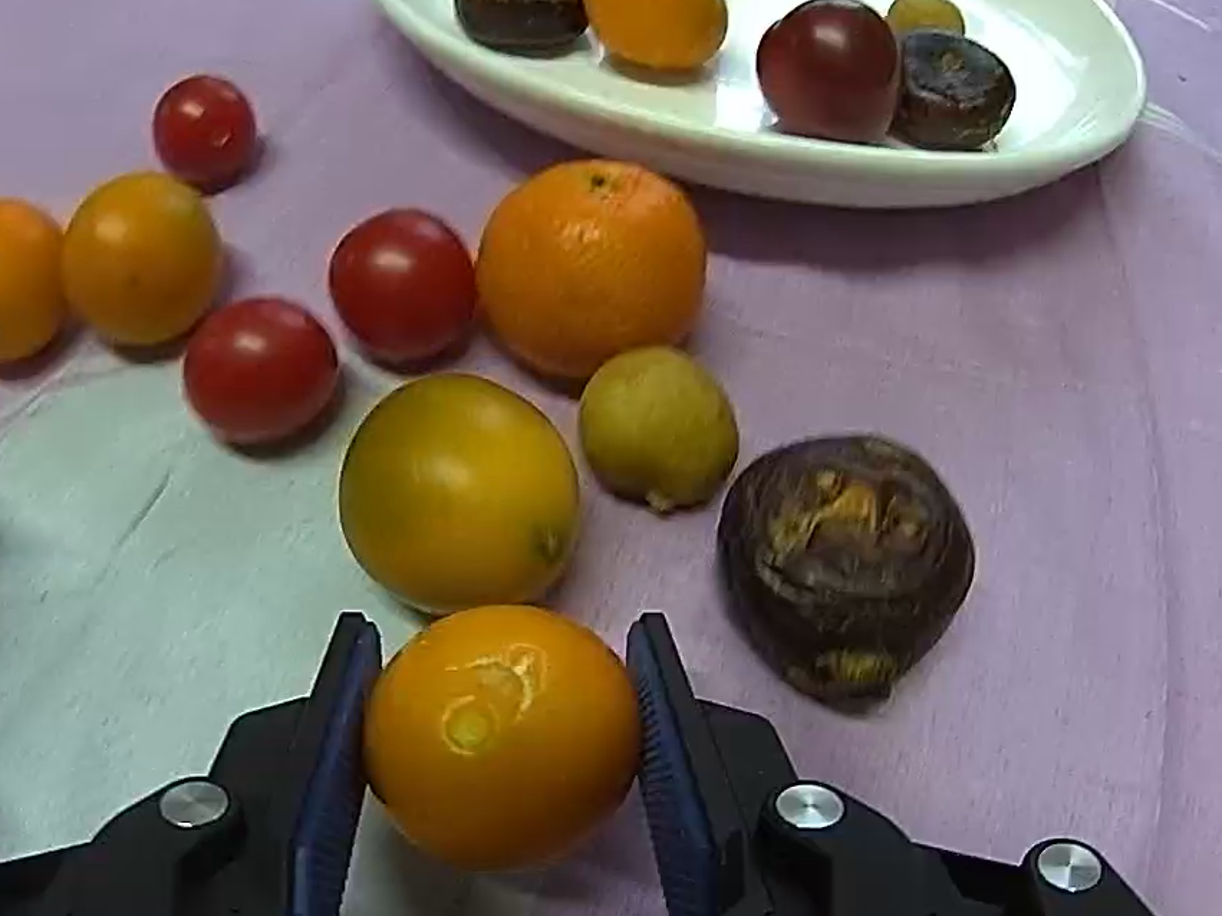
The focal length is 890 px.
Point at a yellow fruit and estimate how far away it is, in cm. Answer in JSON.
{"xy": [455, 477], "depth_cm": 13.1}
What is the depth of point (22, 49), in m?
0.29
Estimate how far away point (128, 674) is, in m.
0.14
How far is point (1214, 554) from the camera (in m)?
0.14
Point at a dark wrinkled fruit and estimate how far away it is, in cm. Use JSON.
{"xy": [846, 549], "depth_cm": 12.8}
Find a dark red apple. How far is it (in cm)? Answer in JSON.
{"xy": [830, 56], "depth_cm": 19.4}
